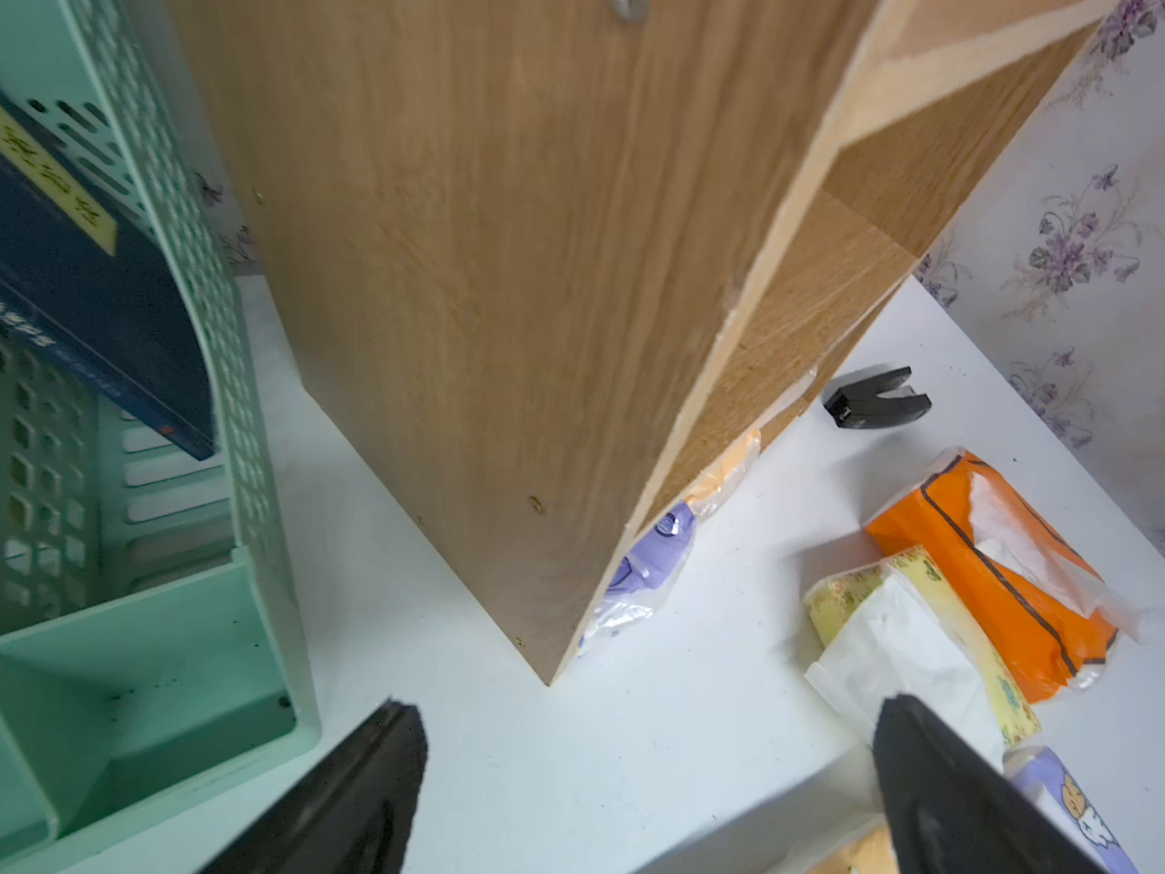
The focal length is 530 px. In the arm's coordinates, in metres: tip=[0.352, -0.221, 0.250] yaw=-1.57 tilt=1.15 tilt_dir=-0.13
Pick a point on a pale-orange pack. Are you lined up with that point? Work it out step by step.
Pale-orange pack: at (1052, 643)
Where the gripper would land if lowered vertically: (529, 816)
Offset right in the image ~ 0.321 m
Offset up in the image ~ 0.088 m
Image right, in the arm's axes = (cos(yaw), sin(yaw)) = (cos(-1.57), sin(-1.57)) = (0.001, -1.000)
Image up, in the arm's axes = (-sin(yaw), cos(yaw)) = (1.000, 0.001)
Move = offset right * image right + offset up * image up = 0.321 * (0.001, -1.000) + 0.088 * (1.000, 0.001) = (0.088, -0.321) m
New position = tip + move = (0.352, -0.221) + (0.088, -0.321) = (0.440, -0.542) m
Length of the move = sqrt(0.088**2 + (-0.321)**2) = 0.333 m
Lined up (within 0.02 m)? 0.333 >= 0.02, so no
